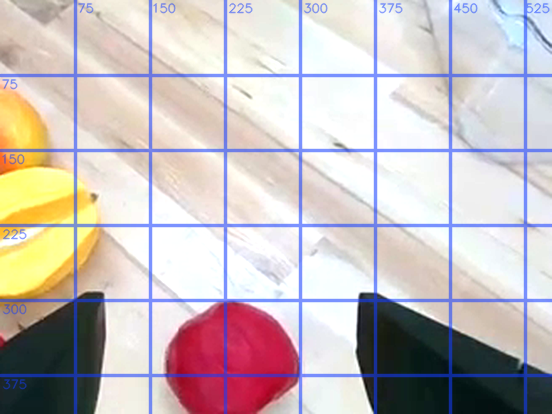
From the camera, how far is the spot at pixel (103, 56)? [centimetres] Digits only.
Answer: 39
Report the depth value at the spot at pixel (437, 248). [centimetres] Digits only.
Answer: 35
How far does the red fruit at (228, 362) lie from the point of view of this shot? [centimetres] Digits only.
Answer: 25
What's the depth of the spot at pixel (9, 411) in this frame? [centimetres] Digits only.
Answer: 6
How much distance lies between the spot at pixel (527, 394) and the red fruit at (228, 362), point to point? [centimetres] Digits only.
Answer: 20
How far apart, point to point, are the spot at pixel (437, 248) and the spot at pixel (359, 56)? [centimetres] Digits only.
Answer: 15
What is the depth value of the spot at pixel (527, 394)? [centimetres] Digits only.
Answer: 7
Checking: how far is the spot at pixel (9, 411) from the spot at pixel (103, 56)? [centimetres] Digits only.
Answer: 37
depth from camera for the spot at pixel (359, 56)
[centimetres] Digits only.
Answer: 41
